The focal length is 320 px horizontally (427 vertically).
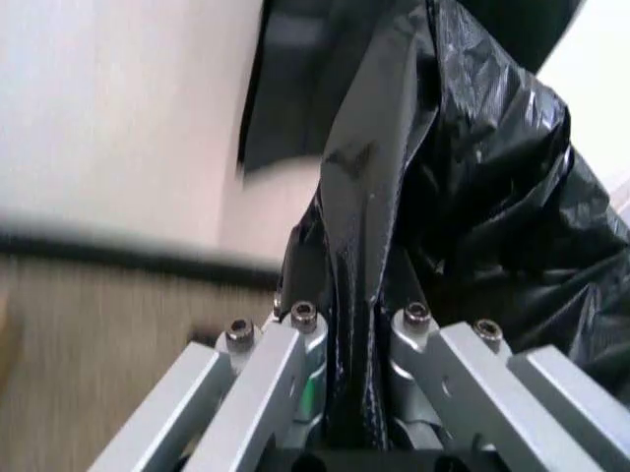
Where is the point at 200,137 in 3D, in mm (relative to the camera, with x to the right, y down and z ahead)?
(-132, -89, 372)

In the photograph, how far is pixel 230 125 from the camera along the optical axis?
1.226 feet

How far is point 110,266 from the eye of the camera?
42.5 cm

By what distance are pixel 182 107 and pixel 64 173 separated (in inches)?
5.96

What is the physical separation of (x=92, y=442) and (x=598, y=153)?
752 mm

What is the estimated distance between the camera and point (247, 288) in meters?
0.519

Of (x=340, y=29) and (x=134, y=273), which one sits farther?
(x=134, y=273)

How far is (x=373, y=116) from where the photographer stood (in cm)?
11.5

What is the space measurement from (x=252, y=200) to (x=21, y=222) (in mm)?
278

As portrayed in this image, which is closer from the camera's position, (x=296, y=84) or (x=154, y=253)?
(x=296, y=84)

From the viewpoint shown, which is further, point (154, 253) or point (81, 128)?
point (154, 253)

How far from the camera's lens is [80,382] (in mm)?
349

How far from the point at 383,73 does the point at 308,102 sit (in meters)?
0.223

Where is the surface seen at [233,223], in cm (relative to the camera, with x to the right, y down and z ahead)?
(-11.3, -1.6, 45.9)

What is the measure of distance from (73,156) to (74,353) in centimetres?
16.8

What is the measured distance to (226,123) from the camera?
0.370 m

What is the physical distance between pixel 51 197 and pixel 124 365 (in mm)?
174

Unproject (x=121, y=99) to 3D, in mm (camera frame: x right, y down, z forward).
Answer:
(-199, -109, 328)

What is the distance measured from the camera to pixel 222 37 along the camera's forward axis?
0.318m

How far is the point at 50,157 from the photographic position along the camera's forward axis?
34.6cm

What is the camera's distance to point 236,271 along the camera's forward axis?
508 mm
